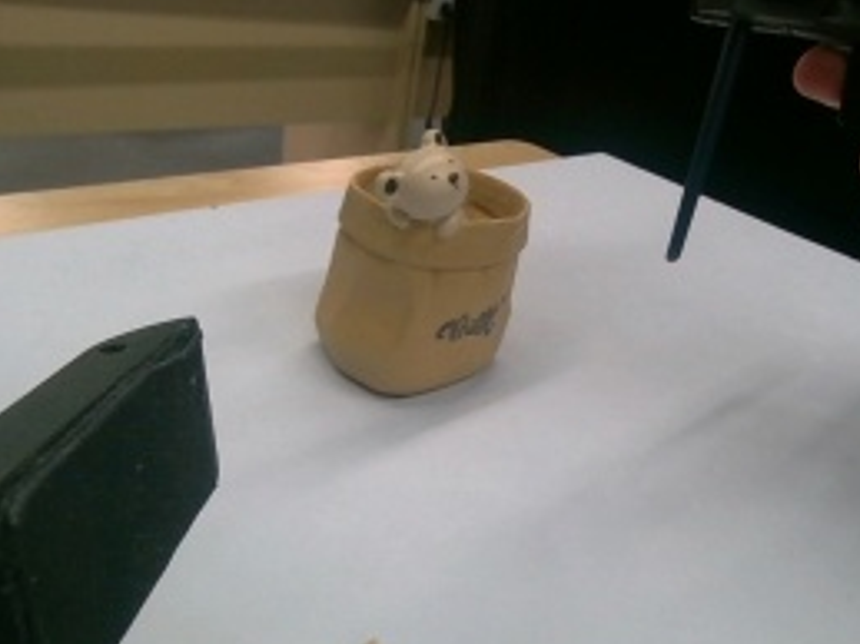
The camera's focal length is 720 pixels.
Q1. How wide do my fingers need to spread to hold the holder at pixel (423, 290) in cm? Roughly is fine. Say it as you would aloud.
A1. Eight centimetres

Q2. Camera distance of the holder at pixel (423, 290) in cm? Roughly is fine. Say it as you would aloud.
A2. Twenty-seven centimetres

